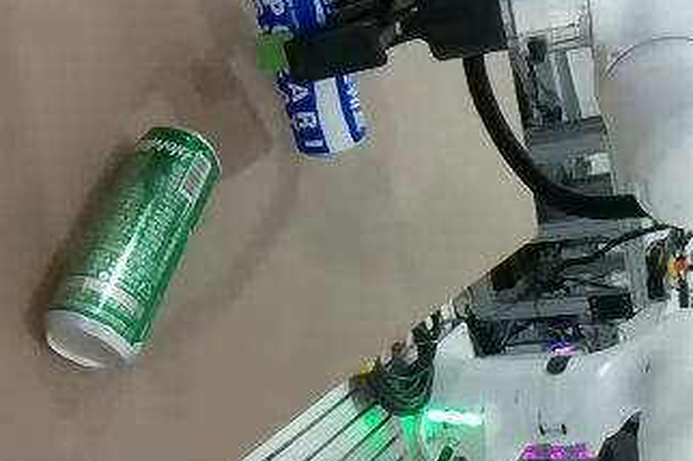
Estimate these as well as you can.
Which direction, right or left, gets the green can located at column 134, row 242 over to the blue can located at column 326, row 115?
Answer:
right
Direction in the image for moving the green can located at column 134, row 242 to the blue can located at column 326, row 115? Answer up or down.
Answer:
up
